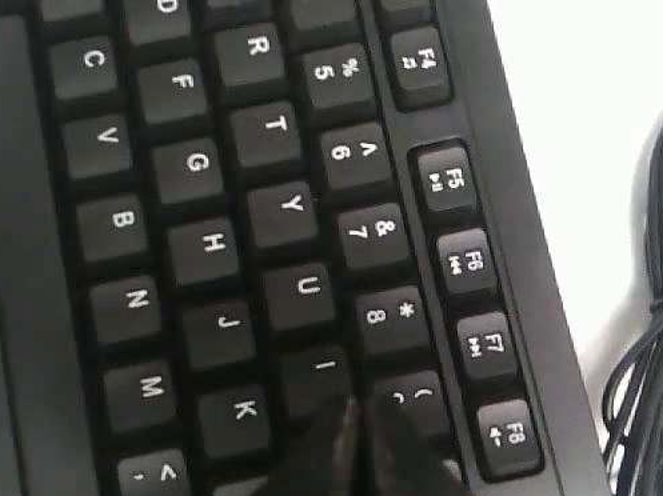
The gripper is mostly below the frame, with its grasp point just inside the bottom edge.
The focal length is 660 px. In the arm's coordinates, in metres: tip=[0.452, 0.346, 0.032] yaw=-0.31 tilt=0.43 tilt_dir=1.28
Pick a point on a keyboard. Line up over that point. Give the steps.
Keyboard: at (218, 216)
Where the gripper would land: (358, 459)
Offset right in the picture ≈ -0.033 m
Offset up in the picture ≈ 0.053 m
Picture right, in the arm's axes = (cos(yaw), sin(yaw)) = (cos(-0.31), sin(-0.31)) = (0.952, -0.305)
Picture up, in the arm's axes = (-sin(yaw), cos(yaw)) = (0.305, 0.952)
Move = offset right × picture right + offset up × picture up = -0.033 × (0.952, -0.305) + 0.053 × (0.305, 0.952) = (-0.015, 0.061) m
Goal = tip + move = (0.452, 0.346) + (-0.015, 0.061) = (0.437, 0.407) m
Distance to move = √((-0.015)² + 0.061²) = 0.063 m
Already lined up (within 0.02 m)? 0.063 ≥ 0.02, so no
